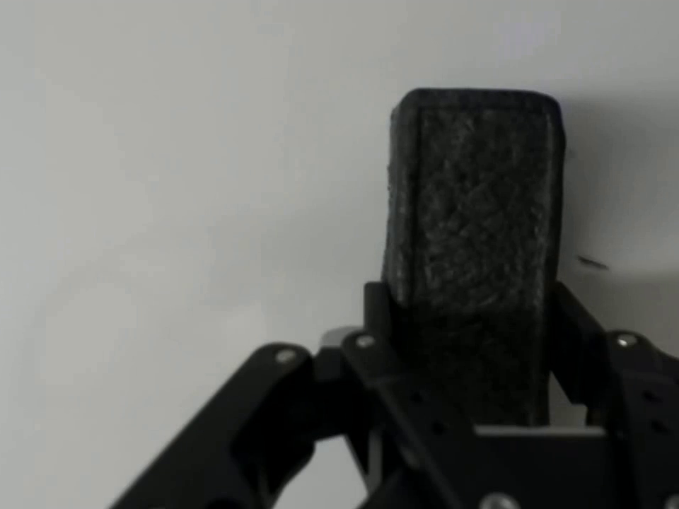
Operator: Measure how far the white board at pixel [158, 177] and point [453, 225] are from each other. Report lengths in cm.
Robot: 11.1 cm.
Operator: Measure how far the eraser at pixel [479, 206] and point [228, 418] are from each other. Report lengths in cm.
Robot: 8.7 cm.
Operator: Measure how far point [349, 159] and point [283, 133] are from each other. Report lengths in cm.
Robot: 2.6 cm.
